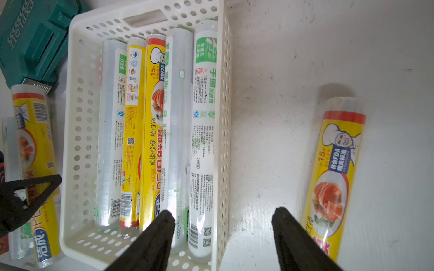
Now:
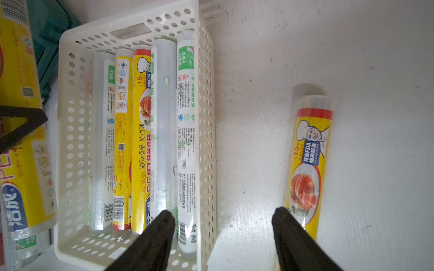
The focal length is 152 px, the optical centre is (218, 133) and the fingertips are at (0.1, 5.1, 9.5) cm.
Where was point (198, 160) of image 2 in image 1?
[217, 161]
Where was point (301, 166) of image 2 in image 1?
[328, 173]
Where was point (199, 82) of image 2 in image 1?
[221, 77]
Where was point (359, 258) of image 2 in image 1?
out of view
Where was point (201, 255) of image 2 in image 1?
[216, 260]
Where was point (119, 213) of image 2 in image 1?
[127, 209]
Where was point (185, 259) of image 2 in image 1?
[195, 262]
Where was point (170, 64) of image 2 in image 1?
[186, 56]
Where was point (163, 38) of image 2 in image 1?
[180, 27]
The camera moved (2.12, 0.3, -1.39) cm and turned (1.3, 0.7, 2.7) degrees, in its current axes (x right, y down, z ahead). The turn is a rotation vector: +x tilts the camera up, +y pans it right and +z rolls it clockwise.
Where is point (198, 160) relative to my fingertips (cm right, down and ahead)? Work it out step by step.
Match in image 1: (217, 161)
Lens distortion: small
Corrected for the turn = (217, 161) rotated by (-1.3, -0.7, -2.7) degrees = (217, 165)
Parallax in x = 217 - 198 = 19 px
Pixels from centre = 217 - 218 = -1 px
Depth = (focal length * move right - pixels from centre * move ahead) / parallax = (152 * 2.12 - (-1) * (-1.39)) / 19 = (322.24 - 1.39) / 19 = 320.85 / 19 = 16.9 cm
Right of the camera ~ -2.2 cm
Down from the camera ~ 2.8 cm
From the fingertips = (right, down, depth) - fingertips = (-2.2, 2.8, 16.9) - (0.1, 5.1, 9.5) = (-2.3, -2.3, 7.4) cm
Is that point where the fingertips would close? no
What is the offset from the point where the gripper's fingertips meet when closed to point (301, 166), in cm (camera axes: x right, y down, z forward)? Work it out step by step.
Match in image 1: (328, 173)
Lens distortion: small
Corrected for the turn = (328, 173) rotated by (-1.3, -0.7, -2.7) degrees = (328, 171)
Parallax in x = 328 - 301 = 27 px
Pixels from centre = 328 - 218 = 110 px
Depth = (focal length * move right - pixels from centre * move ahead) / parallax = (152 * 2.12 - 110 * (-1.39)) / 27 = (322.24 - (-152.9)) / 27 = 475.14 / 27 = 17.6 cm
Right of the camera ~ 9.6 cm
Down from the camera ~ 3.6 cm
From the fingertips = (right, down, depth) - fingertips = (9.6, 3.6, 17.6) - (0.1, 5.1, 9.5) = (9.5, -1.5, 8.1) cm
Is that point where the fingertips would close? no
